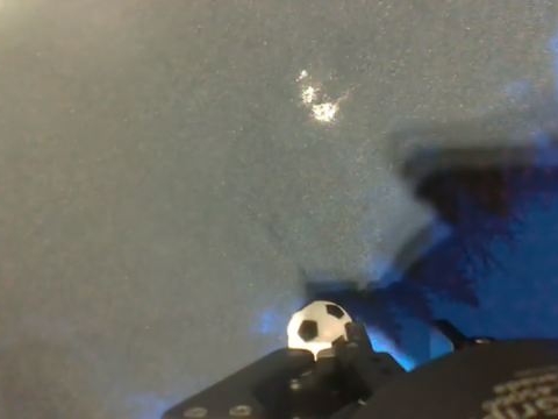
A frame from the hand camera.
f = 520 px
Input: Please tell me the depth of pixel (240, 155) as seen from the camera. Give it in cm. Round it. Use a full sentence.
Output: Along the camera's viewing axis, pixel (240, 155) is 28 cm out.
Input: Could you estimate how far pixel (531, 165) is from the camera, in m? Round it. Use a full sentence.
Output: Pixel (531, 165) sits 0.26 m from the camera.
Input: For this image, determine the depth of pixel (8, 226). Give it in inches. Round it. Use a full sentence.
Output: The estimated depth of pixel (8, 226) from the camera is 12 in.
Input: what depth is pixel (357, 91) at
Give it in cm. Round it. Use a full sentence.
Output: Pixel (357, 91) appears at a camera distance of 27 cm.
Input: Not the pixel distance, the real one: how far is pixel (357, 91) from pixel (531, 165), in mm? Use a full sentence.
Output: Measured in 3D, the distance from pixel (357, 91) to pixel (531, 165) is 97 mm.
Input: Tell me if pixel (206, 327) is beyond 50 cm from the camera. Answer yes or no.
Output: no
